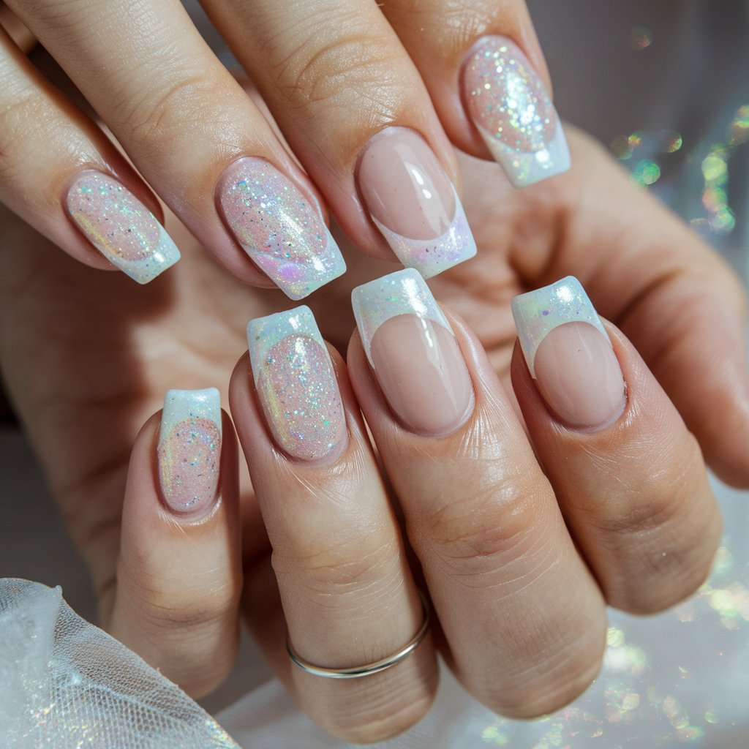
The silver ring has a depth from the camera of 6 in.
